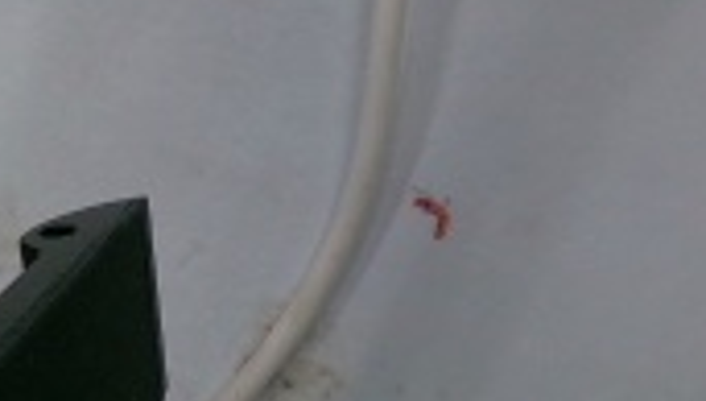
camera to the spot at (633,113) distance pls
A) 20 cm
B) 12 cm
A

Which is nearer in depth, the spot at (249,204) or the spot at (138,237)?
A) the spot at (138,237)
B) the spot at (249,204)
A

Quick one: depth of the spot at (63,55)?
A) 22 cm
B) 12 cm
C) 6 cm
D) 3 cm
A

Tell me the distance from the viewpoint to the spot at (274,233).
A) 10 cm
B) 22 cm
B

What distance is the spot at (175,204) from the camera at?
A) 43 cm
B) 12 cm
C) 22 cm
C

